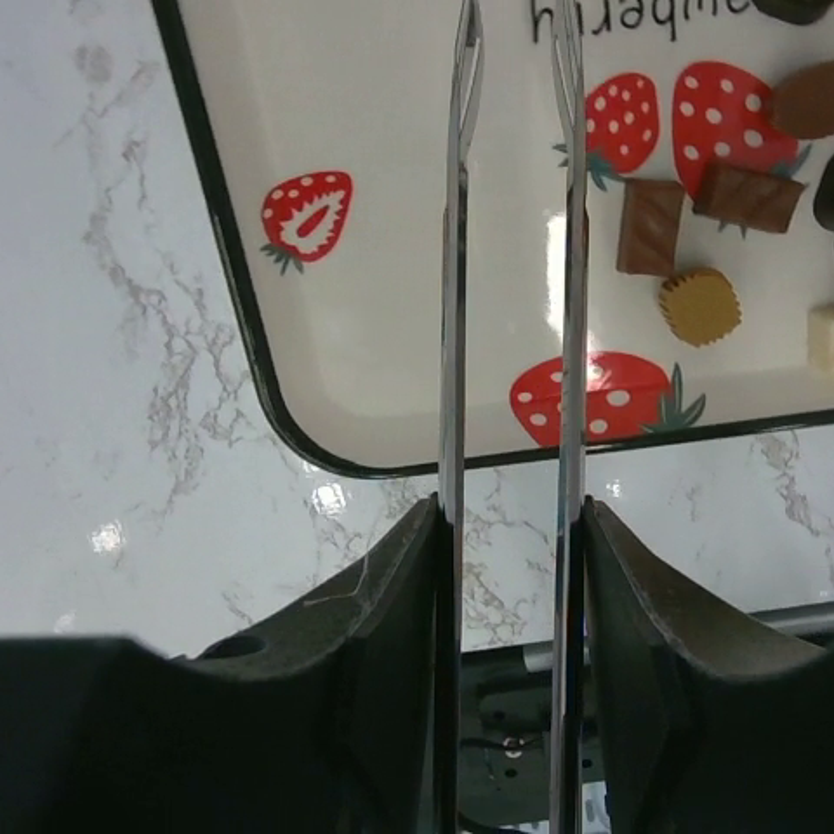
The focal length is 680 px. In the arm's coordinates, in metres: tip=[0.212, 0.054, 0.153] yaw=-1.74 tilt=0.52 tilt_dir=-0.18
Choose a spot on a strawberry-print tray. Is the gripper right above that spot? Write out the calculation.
Strawberry-print tray: at (315, 99)
Where the gripper would land: (509, 353)
Offset right in the picture ~ -0.069 m
Offset up in the picture ~ 0.098 m
Picture right, in the arm's axes = (cos(yaw), sin(yaw)) = (cos(-1.74), sin(-1.74)) = (-0.168, -0.986)
Picture up, in the arm's axes = (-sin(yaw), cos(yaw)) = (0.986, -0.168)
Move = offset right * picture right + offset up * picture up = -0.069 * (-0.168, -0.986) + 0.098 * (0.986, -0.168) = (0.108, 0.052) m
Target = tip + move = (0.212, 0.054) + (0.108, 0.052) = (0.320, 0.106) m
Distance to move = sqrt(0.108**2 + 0.052**2) = 0.120 m
Lined up (within 0.02 m)? 0.120 >= 0.02, so no
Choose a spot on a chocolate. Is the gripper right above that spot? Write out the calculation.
Chocolate: at (650, 204)
Where the gripper would land: (509, 353)
Offset right in the picture ~ 0.053 m
Offset up in the picture ~ 0.060 m
Picture right, in the arm's axes = (cos(yaw), sin(yaw)) = (cos(-1.74), sin(-1.74)) = (-0.168, -0.986)
Picture up, in the arm's axes = (-sin(yaw), cos(yaw)) = (0.986, -0.168)
Move = offset right * picture right + offset up * picture up = 0.053 * (-0.168, -0.986) + 0.060 * (0.986, -0.168) = (0.050, -0.062) m
Target = tip + move = (0.212, 0.054) + (0.050, -0.062) = (0.262, -0.008) m
Distance to move = sqrt(0.050**2 + (-0.062)**2) = 0.080 m
Lined up (within 0.02 m)? 0.080 >= 0.02, so no
